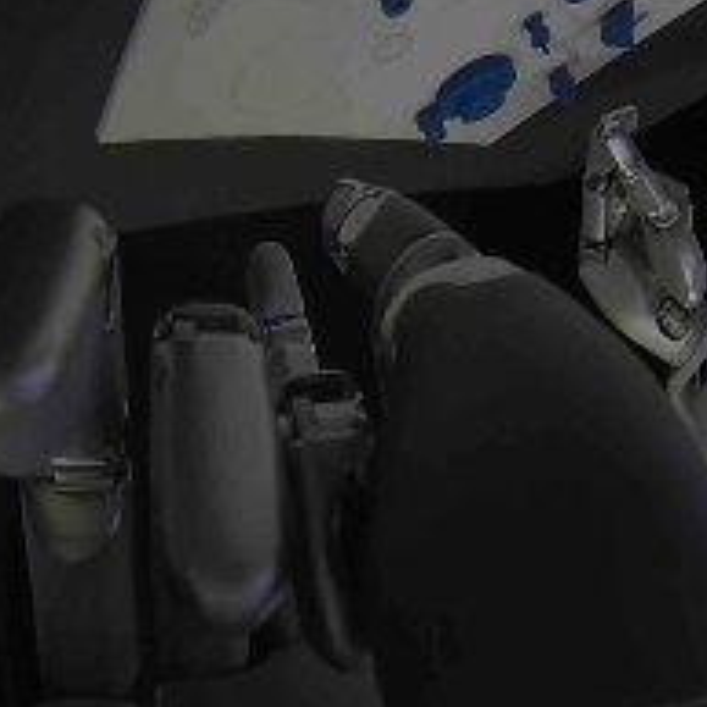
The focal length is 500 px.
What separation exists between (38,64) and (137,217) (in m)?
0.16

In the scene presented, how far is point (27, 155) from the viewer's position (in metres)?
0.21

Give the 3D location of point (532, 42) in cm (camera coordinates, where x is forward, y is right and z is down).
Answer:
(27.2, 11.1, -15.8)

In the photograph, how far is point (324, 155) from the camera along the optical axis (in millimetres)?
371

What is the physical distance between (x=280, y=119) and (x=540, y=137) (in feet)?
1.28

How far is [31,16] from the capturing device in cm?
14.5

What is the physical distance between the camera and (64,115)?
201 millimetres

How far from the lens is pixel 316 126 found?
12.12 inches

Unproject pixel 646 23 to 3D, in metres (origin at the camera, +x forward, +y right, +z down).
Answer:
(0.309, 0.228, -0.210)

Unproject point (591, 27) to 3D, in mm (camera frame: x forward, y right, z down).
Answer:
(295, 168, -189)

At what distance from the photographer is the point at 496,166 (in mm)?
598

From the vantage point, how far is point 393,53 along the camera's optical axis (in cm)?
26.0

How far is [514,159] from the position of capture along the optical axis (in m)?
0.60

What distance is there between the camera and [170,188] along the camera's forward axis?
312mm

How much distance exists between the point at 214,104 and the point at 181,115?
1.8cm
